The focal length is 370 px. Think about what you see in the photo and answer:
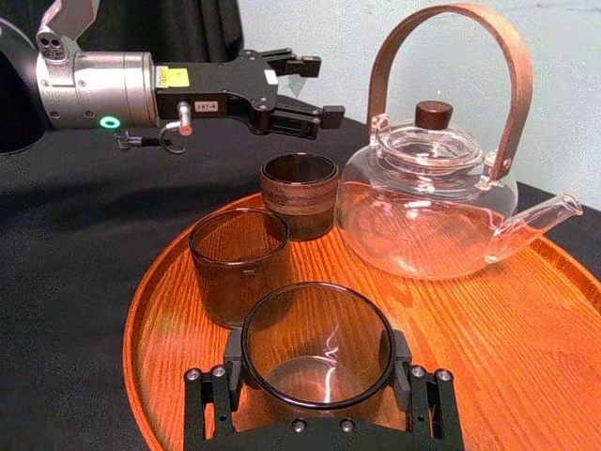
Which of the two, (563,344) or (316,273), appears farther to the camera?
(316,273)

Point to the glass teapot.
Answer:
(427, 202)

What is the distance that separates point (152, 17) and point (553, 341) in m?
1.00

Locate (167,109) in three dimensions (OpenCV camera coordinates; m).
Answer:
(-0.110, -0.100, 0.301)

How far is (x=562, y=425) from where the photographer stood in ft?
0.64

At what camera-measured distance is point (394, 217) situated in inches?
10.82

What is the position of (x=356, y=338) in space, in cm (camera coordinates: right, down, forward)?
(2.7, 5.4, 18.6)

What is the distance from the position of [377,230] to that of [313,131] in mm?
97

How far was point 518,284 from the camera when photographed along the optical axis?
286 millimetres

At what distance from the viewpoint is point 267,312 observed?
0.18 meters

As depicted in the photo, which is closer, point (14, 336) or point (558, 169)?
point (14, 336)

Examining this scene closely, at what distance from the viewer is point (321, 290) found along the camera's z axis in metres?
0.19

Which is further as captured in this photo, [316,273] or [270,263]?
[316,273]

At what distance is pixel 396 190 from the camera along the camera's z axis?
0.894 ft

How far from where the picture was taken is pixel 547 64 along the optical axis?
39.1 cm

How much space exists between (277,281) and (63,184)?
37.1 cm

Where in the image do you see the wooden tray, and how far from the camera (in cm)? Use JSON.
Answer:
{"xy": [526, 357], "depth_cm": 23.0}

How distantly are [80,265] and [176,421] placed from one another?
0.19 meters

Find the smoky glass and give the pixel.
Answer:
[316,324]

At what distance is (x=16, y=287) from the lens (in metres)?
0.30
